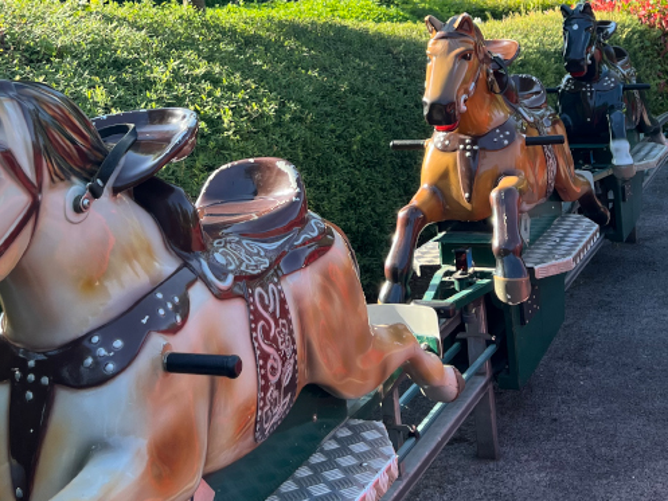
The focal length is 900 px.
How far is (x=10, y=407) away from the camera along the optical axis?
1732 millimetres

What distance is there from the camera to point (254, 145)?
457 cm

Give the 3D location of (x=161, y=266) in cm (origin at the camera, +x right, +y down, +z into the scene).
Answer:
(-35, 3, 186)

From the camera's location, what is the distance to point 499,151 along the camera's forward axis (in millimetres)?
4461

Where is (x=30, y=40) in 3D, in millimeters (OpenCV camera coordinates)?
(-1470, -1015, 4396)

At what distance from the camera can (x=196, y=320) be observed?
6.18 feet

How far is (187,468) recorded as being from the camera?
1811 mm

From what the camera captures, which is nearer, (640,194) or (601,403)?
(601,403)

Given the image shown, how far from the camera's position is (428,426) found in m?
3.68

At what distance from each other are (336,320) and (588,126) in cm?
486

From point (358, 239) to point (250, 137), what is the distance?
1.63 meters

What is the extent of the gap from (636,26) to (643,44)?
26 centimetres

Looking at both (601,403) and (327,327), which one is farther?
(601,403)

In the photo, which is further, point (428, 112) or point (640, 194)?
point (640, 194)

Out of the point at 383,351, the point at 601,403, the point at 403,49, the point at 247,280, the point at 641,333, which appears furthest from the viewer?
the point at 403,49

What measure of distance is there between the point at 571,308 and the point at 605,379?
1.44 m

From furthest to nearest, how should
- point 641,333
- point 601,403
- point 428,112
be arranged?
1. point 641,333
2. point 601,403
3. point 428,112

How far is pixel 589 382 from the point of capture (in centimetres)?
531

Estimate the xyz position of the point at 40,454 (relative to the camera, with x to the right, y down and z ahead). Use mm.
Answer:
(-551, 384, 1707)

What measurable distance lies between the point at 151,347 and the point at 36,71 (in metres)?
2.70

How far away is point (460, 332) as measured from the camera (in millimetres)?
4453

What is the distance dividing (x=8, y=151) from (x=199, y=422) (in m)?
0.68

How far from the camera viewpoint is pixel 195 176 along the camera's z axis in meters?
4.05
